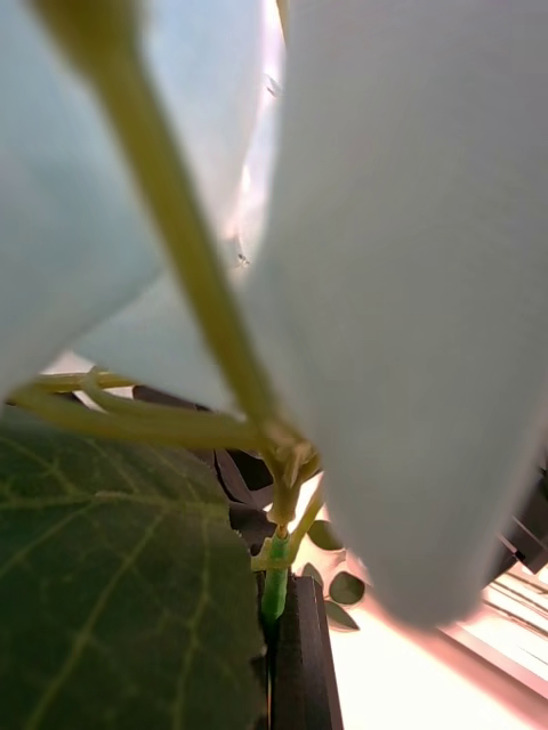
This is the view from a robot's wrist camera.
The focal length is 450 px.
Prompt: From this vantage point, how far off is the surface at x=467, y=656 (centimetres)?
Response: 56.8 cm

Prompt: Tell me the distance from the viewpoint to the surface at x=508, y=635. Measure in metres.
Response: 0.607 m

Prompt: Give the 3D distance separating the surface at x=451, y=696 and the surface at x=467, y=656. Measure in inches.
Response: 3.0 in

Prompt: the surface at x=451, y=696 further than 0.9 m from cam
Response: no

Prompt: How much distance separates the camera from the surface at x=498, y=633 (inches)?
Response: 23.8 in

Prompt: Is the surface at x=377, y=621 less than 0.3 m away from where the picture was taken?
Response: no

